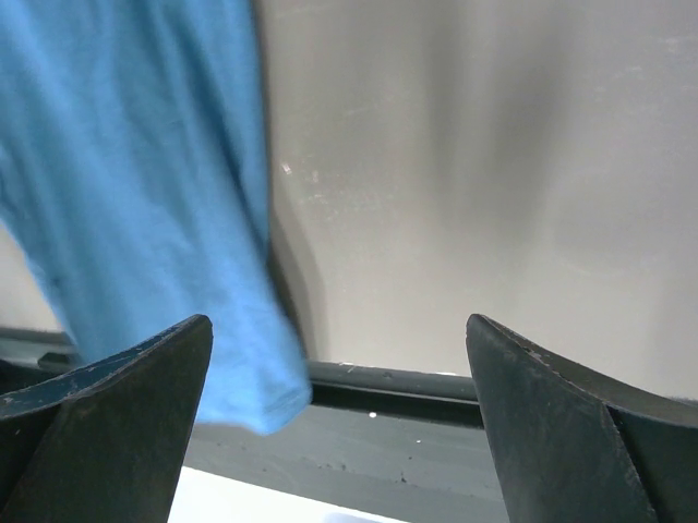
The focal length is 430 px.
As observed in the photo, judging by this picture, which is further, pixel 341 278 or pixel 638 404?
pixel 341 278

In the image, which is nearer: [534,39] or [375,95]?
[534,39]

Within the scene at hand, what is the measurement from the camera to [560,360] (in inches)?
4.03

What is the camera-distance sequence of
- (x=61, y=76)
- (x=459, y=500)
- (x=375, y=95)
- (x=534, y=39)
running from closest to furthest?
1. (x=534, y=39)
2. (x=375, y=95)
3. (x=61, y=76)
4. (x=459, y=500)

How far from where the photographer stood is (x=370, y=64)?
0.523 ft

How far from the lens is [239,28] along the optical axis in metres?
0.160

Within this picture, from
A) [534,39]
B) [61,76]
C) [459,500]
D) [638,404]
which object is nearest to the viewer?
[638,404]

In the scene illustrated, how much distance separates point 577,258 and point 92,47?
0.226 meters

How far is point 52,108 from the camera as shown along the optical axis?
0.212m

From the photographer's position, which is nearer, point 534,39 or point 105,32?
point 534,39

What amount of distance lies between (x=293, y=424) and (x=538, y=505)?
23.0cm

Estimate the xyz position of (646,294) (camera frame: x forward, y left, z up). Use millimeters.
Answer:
(172, -121, -12)

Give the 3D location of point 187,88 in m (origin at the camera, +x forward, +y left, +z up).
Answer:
(0.176, 0.067, 0.073)

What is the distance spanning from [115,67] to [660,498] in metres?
0.228

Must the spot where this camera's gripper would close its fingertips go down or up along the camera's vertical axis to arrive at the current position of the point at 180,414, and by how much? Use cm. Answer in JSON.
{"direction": "down", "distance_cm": 2.2}

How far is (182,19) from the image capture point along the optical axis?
165 mm

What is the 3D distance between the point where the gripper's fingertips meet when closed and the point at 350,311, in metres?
0.082

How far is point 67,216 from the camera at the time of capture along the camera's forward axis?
25.0 centimetres

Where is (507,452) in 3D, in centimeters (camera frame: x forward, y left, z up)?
(11.3, -4.2, -5.0)

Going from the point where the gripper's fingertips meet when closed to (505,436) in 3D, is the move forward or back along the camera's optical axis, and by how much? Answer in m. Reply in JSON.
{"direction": "back", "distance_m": 0.035}

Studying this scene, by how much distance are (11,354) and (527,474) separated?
48.6 cm

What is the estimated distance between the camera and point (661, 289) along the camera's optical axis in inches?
6.65

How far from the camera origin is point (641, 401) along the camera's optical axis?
77 mm

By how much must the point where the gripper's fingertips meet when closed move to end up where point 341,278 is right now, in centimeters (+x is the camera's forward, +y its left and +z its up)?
(7.1, 0.0, 1.3)

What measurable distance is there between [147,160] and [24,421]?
16.9 centimetres

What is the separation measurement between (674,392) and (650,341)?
0.033 meters

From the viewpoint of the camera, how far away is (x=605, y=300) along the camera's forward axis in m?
0.179
